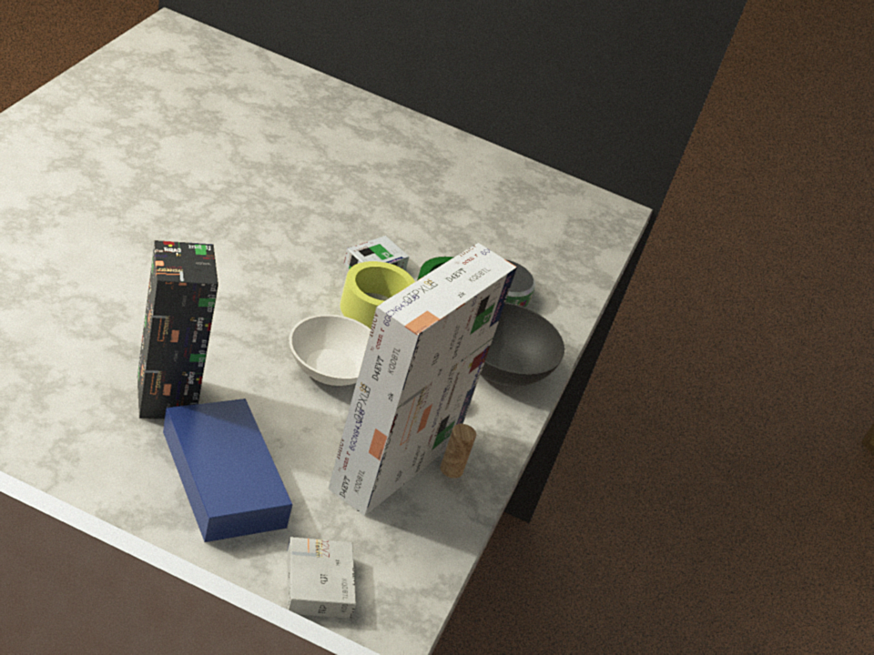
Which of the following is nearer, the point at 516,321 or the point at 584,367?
the point at 516,321

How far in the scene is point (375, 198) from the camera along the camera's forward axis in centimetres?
205.2

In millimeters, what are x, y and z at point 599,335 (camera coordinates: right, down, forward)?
(296, 14, 2398)

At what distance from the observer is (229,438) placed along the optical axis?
1525 mm

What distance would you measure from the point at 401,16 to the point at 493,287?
0.880 metres

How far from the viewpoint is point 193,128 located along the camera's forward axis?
6.830 feet

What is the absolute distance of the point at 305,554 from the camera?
1.441 meters

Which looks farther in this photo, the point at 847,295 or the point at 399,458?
the point at 847,295

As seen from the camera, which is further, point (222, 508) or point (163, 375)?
point (163, 375)

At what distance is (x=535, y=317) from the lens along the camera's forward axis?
1.831 meters

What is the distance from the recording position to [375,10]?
2213 millimetres

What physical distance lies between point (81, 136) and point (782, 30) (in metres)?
3.646

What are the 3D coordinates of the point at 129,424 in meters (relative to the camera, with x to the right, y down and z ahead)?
(-0.364, 0.115, 1.563)

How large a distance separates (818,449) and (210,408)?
196.0 cm

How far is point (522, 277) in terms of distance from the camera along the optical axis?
6.300 ft

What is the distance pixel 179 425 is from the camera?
152.3cm

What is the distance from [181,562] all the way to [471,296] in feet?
1.433

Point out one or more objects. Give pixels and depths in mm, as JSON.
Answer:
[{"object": "cylinder", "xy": [458, 450], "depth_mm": 1592}, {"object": "box", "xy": [419, 375], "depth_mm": 1431}]
